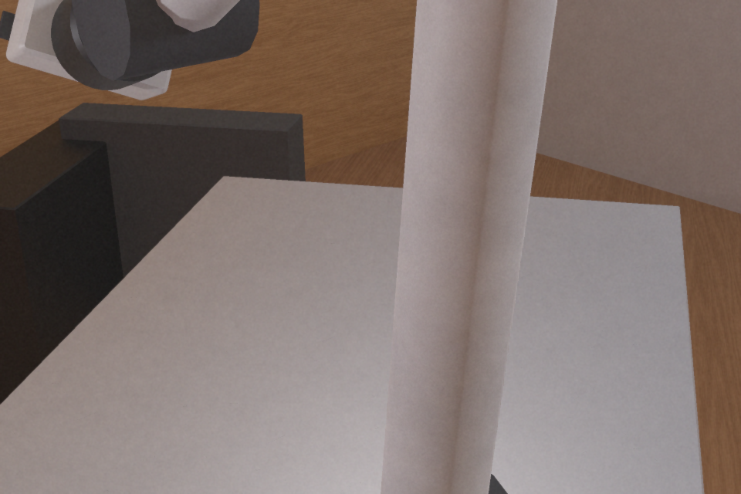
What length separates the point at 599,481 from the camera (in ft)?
3.022

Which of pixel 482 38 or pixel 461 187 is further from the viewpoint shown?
pixel 461 187

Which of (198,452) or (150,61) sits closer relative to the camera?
(150,61)

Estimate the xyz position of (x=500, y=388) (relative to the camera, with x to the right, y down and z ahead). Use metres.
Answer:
(0.059, 0.064, 0.486)

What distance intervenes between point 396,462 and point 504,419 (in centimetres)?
52.0

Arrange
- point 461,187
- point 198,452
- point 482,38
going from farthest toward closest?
point 198,452
point 461,187
point 482,38

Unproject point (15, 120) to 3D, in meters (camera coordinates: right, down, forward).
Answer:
(-1.055, -0.378, 3.191)

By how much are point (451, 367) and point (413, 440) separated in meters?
0.047

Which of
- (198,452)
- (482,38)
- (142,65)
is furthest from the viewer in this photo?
(198,452)

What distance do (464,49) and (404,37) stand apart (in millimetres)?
3885

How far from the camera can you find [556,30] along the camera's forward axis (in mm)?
3927

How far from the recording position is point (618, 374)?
42.43 inches

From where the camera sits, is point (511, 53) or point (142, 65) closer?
point (511, 53)

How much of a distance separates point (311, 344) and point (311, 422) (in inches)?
5.80

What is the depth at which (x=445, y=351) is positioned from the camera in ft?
1.509

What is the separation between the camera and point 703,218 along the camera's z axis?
11.685 ft

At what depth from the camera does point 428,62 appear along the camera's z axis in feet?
1.335

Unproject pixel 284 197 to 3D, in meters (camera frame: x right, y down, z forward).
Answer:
(-0.123, -0.071, 1.529)

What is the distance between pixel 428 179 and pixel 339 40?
3.627 m

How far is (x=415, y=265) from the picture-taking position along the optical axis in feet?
1.475

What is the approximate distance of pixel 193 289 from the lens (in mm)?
1267

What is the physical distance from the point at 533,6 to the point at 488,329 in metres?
0.141

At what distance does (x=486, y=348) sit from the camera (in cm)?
46.3
